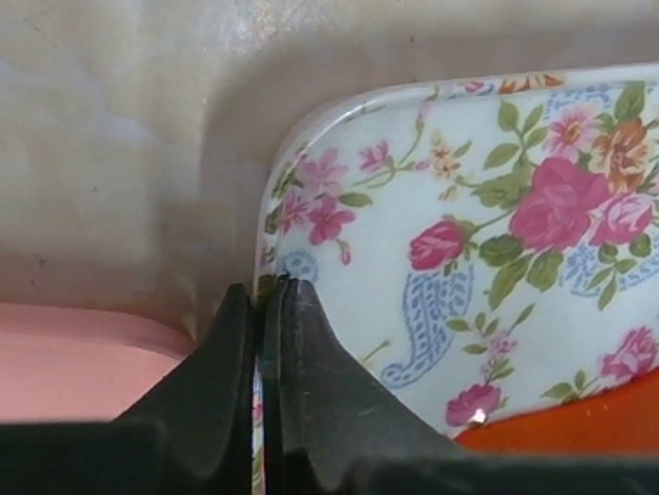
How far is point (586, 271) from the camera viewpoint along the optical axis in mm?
191

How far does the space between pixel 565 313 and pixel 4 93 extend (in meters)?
0.142

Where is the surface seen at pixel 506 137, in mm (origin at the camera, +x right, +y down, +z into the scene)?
(36, -23, 159)

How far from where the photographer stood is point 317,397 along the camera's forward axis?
0.092 meters

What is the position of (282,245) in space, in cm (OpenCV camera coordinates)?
(-1.0, 0.0, 15.0)

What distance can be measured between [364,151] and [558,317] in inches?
3.10

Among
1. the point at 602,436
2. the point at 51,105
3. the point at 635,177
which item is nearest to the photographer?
the point at 51,105

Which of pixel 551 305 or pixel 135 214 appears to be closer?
pixel 135 214

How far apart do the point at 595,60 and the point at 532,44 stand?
0.057 feet

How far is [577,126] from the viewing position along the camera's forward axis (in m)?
0.165

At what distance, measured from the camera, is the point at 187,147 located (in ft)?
0.439

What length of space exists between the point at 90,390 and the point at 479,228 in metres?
0.090

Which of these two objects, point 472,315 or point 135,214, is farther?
point 472,315

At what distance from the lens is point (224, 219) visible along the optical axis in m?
0.145

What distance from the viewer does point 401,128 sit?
5.81 inches

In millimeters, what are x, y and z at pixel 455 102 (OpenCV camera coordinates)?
(24, -29, 149)

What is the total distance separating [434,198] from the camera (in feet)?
0.529

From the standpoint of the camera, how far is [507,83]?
0.488ft

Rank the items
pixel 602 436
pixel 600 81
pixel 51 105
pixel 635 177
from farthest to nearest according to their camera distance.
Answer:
pixel 602 436
pixel 635 177
pixel 600 81
pixel 51 105

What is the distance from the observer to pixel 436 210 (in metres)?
0.163

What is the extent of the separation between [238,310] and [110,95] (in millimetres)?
42

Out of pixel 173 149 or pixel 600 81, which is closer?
pixel 173 149

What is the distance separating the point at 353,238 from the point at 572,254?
6.0 centimetres
